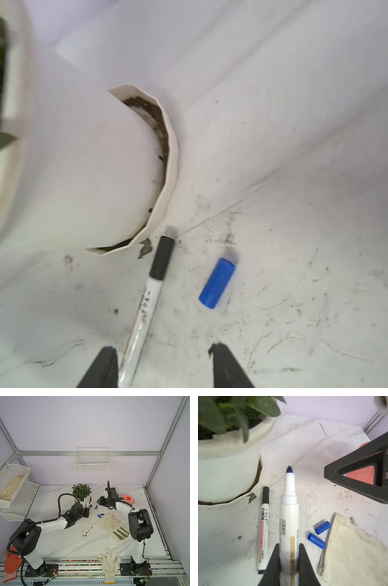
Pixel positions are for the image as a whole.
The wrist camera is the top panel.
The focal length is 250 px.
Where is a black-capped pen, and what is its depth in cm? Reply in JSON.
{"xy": [148, 305], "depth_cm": 21.5}
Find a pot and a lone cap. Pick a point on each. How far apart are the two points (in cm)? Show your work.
Pot: pixel (87, 173), depth ≈ 15.8 cm
Lone cap: pixel (217, 283), depth ≈ 18.2 cm
Gap across the image ≈ 11.4 cm
Depth gap = 18.2 - 15.8 = 2.4 cm
Distance = sqrt(gap across the image^2 + depth gap^2) = sqrt(11.4^2 + 2.4^2) = 11.6 cm
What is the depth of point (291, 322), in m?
0.160
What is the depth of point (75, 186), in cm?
15.4
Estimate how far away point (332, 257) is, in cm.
15.2
